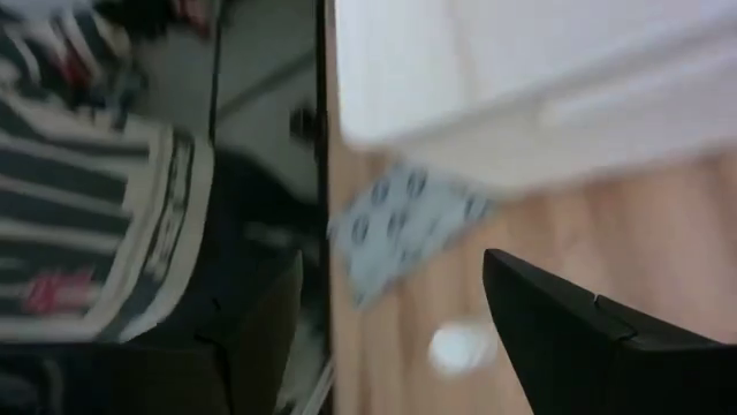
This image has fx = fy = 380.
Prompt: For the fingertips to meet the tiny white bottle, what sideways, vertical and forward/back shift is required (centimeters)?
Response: 8.5 right, then 20.2 down, then 20.4 forward

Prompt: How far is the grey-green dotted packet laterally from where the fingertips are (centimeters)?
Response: 3.1 right

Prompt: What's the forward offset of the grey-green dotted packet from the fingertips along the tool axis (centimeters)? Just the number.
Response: 30.3

